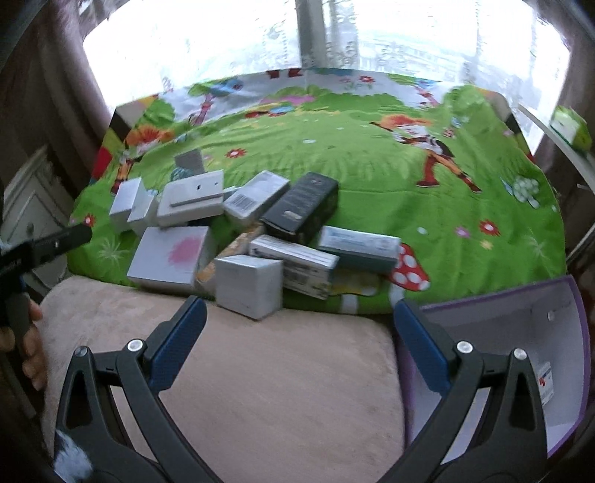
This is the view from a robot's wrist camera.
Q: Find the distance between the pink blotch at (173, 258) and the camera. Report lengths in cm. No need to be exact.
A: 19
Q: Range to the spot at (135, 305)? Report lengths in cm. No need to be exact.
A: 16
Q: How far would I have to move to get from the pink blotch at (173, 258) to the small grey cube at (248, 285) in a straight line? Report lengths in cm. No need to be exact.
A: 9
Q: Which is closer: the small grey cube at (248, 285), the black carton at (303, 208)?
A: small grey cube
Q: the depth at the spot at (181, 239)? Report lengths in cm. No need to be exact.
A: 21
